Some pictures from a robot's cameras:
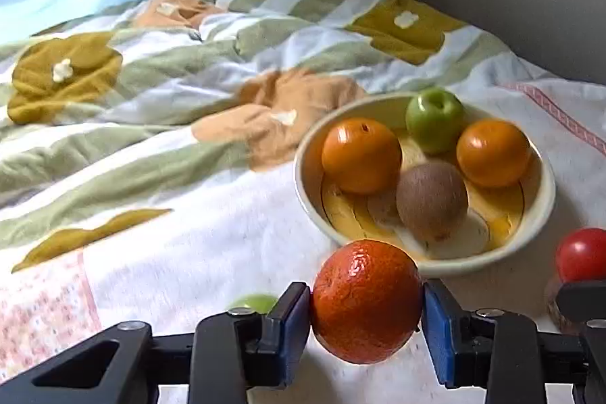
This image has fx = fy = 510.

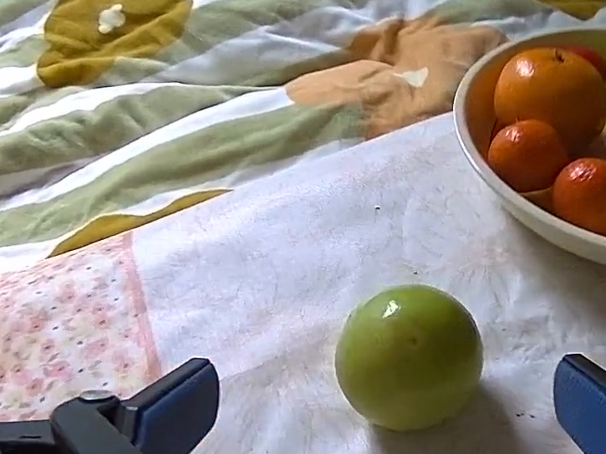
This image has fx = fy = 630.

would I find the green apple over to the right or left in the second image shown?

Right

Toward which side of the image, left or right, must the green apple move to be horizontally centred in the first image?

Left

